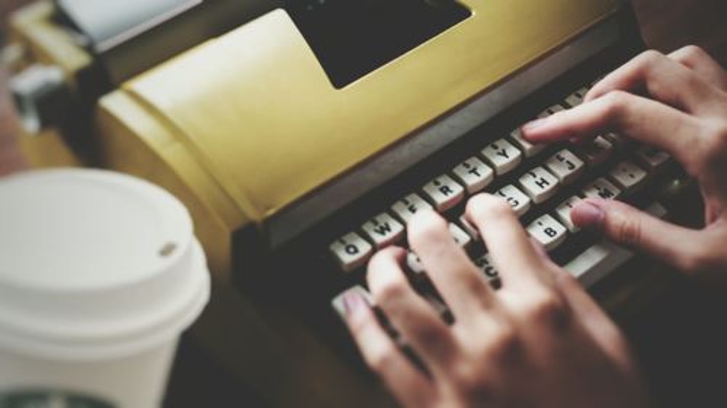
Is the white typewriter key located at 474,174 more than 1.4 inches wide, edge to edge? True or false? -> false
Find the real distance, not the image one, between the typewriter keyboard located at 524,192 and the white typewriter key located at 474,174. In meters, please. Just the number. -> 0.026
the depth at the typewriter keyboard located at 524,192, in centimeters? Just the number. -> 58.4
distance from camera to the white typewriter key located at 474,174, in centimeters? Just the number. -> 57.6
